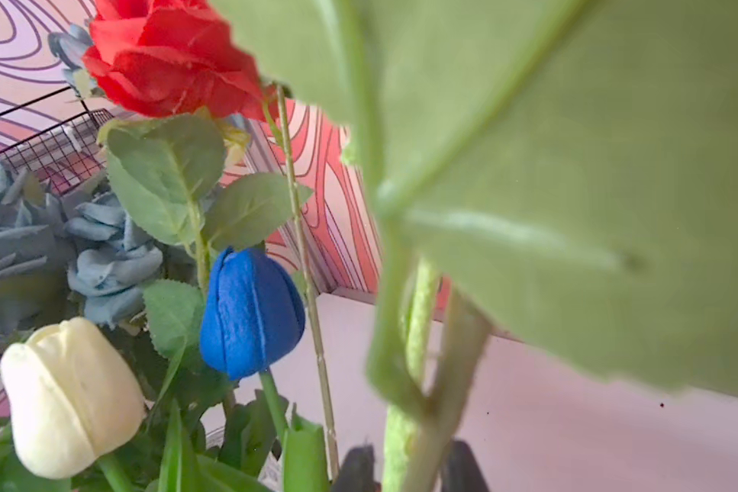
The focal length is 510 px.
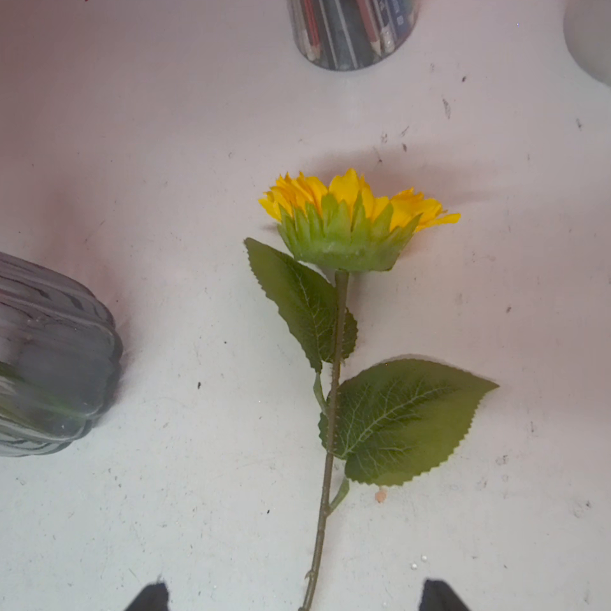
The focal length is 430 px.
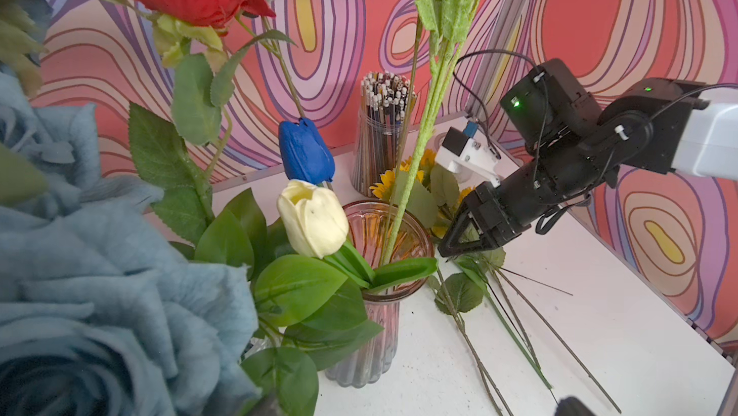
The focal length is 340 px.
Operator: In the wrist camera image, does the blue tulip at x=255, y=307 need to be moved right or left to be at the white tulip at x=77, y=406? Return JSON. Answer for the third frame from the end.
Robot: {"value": "left"}
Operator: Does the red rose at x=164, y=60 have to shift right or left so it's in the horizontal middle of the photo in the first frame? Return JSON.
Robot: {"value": "right"}
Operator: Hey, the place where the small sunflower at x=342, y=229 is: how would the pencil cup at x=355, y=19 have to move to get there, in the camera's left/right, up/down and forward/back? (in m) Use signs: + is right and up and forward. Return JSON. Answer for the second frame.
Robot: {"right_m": -0.014, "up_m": -0.134, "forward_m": -0.058}
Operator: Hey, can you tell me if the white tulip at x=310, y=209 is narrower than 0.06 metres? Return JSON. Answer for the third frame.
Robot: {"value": true}
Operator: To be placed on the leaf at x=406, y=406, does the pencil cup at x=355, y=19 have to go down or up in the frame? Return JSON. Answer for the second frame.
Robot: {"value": "down"}
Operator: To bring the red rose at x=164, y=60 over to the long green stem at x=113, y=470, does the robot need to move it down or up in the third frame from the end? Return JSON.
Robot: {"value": "down"}
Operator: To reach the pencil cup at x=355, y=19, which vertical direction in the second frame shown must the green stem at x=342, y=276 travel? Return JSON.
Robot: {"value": "up"}
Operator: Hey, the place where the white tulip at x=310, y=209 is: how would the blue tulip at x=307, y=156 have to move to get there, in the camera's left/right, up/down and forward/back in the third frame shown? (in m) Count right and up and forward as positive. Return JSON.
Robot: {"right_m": 0.017, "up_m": -0.034, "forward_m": -0.048}
